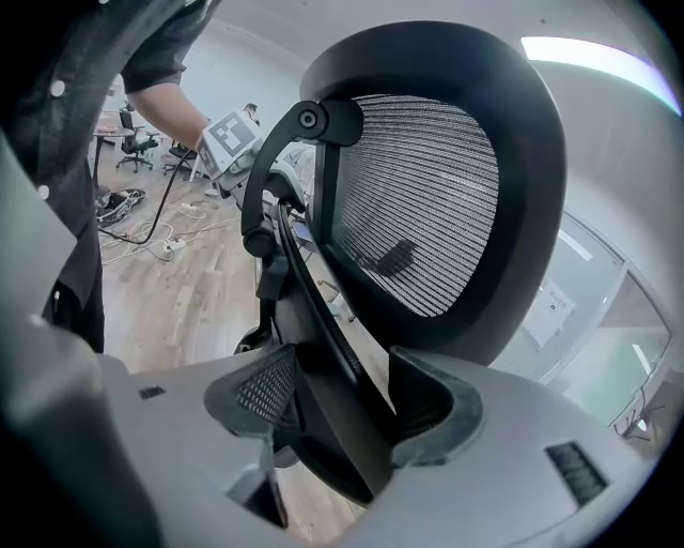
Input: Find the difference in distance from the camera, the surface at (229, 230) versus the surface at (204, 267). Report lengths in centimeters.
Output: Depth difference is 52.5 centimeters.
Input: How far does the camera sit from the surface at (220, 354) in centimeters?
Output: Estimated at 74.6 centimeters.
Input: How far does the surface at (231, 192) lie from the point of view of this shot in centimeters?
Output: About 21.0 centimeters.
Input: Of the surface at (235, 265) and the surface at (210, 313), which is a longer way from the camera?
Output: The surface at (235, 265) is more distant.
